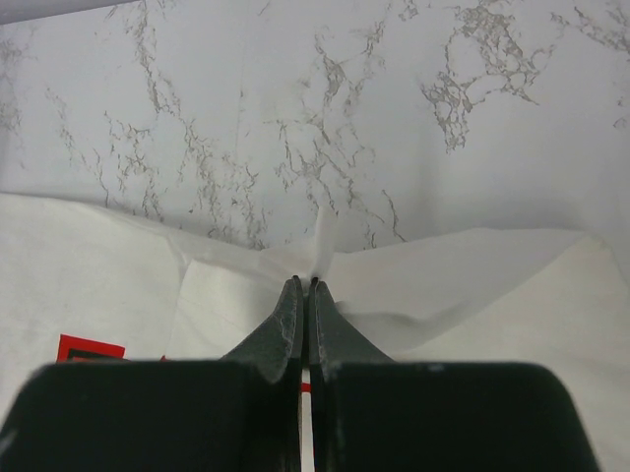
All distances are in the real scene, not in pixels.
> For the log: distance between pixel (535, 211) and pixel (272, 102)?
18.7 cm
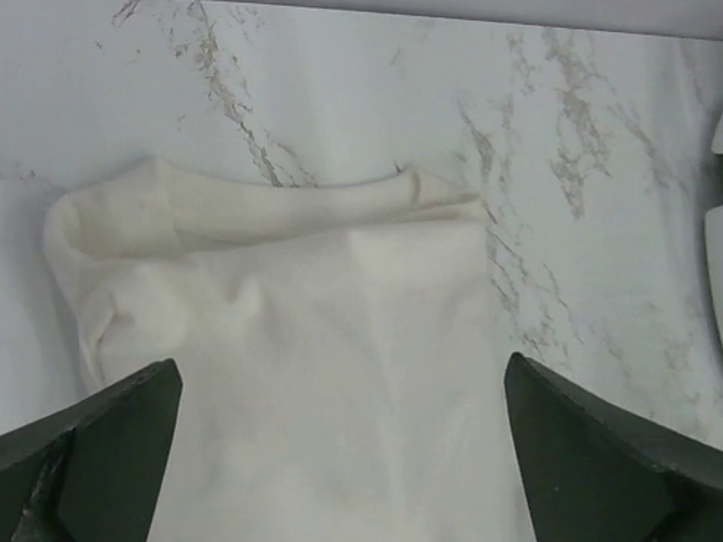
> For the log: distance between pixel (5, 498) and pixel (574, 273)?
39.6 cm
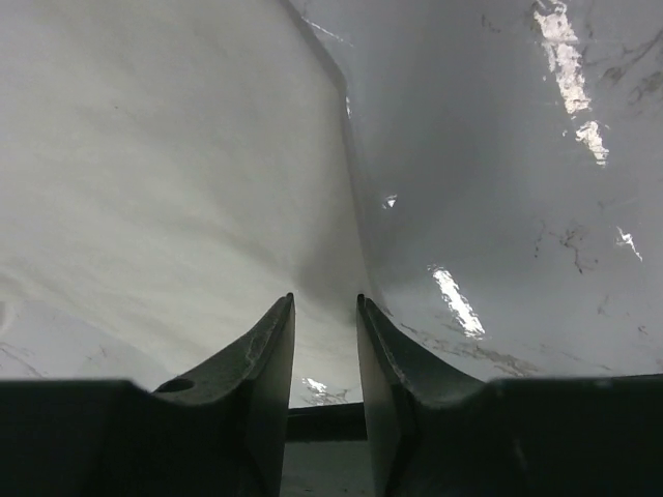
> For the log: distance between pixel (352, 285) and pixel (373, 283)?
0.9 cm
